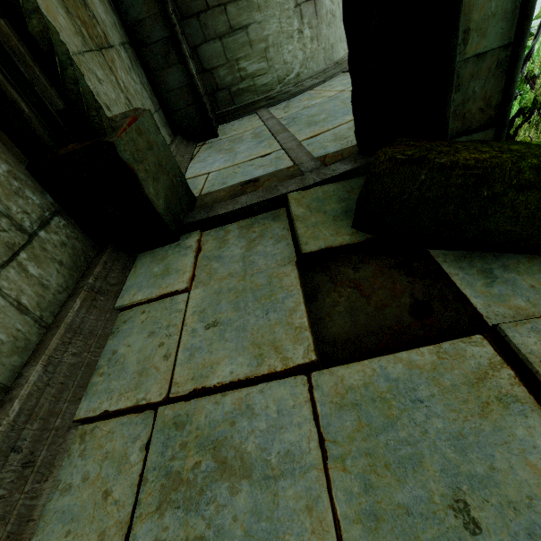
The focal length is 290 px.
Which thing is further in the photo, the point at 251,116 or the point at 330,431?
the point at 251,116

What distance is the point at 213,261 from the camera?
229cm

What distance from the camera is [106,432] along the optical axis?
147 centimetres

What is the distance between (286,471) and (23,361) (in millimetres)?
1660

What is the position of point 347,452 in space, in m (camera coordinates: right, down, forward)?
(0.29, 0.69, 1.07)

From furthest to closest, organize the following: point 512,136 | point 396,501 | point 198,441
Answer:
point 512,136
point 198,441
point 396,501

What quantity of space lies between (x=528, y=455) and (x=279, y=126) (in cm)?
462

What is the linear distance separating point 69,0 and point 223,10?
2707 mm

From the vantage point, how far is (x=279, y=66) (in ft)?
18.5

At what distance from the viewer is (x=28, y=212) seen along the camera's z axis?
6.61 ft

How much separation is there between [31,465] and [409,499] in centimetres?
167

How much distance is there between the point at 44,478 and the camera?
1358mm

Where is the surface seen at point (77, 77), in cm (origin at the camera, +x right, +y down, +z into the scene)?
(-137, -137, 207)

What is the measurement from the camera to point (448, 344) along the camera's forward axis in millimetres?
1246

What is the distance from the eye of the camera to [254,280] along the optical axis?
6.27 feet

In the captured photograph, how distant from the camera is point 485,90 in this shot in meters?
1.99

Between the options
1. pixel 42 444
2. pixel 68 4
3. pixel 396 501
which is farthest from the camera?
pixel 68 4

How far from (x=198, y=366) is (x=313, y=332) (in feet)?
2.11

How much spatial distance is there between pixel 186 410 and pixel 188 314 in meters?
0.62

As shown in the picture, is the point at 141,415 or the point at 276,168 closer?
the point at 141,415

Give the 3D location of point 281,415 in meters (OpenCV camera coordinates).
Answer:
(0.05, 0.63, 1.24)

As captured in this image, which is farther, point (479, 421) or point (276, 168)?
point (276, 168)

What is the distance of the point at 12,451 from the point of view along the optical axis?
1374mm
